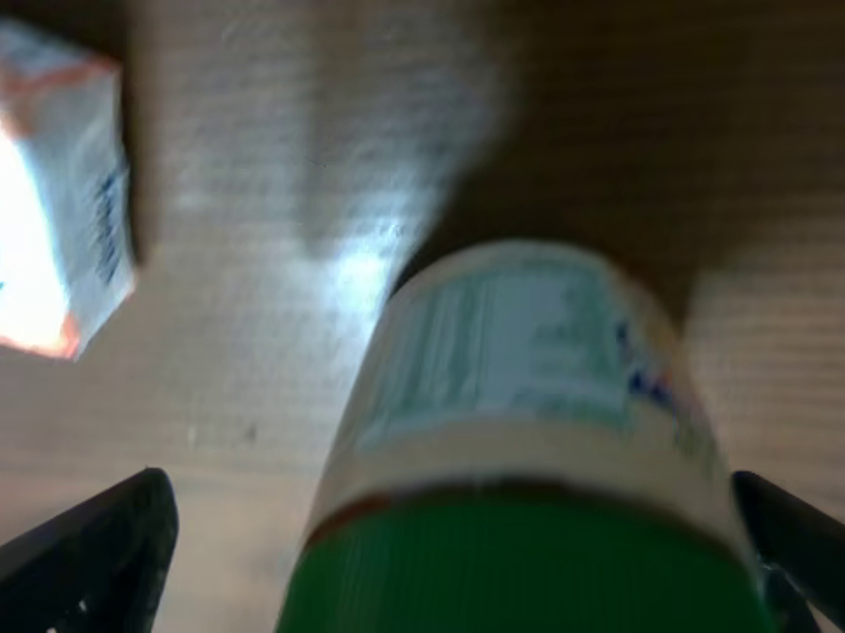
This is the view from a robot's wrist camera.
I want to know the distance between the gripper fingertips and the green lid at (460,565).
I estimate 3.9 cm.
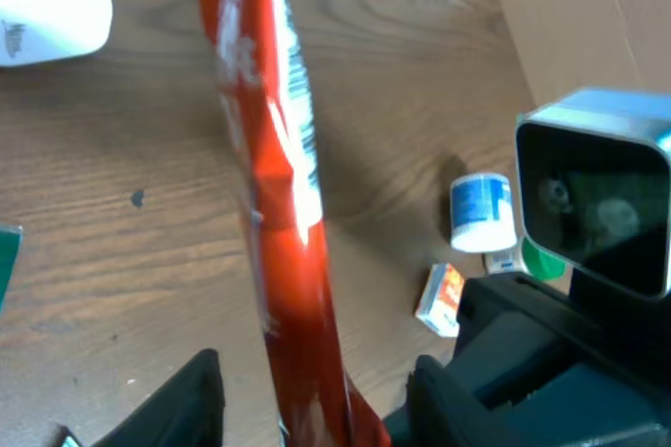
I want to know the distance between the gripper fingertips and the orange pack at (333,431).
I estimate 1.3 cm.
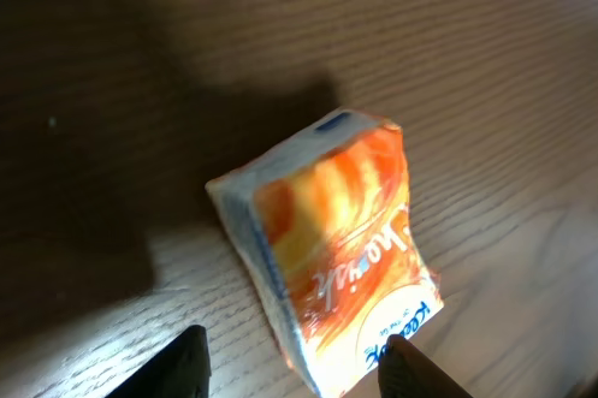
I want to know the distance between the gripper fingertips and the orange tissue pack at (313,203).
I estimate 3.7 cm.
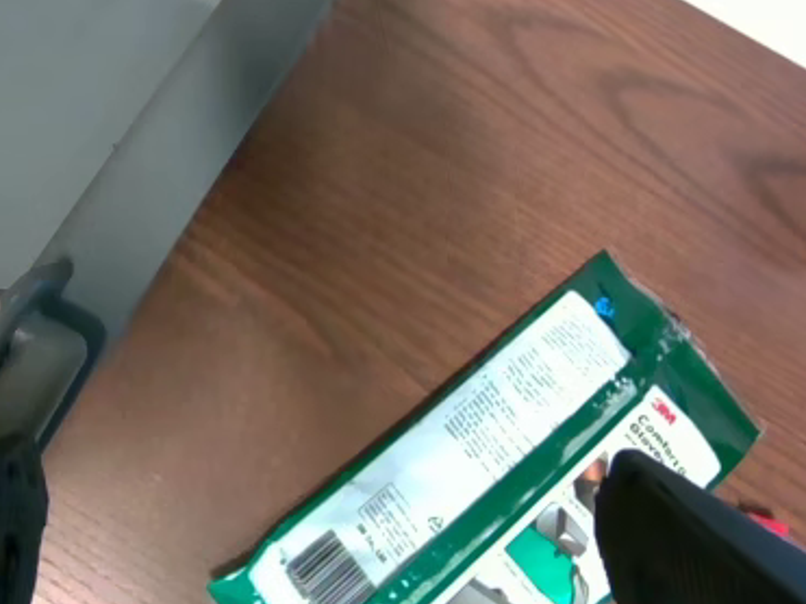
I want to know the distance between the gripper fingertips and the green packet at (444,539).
I estimate 29.5 cm.
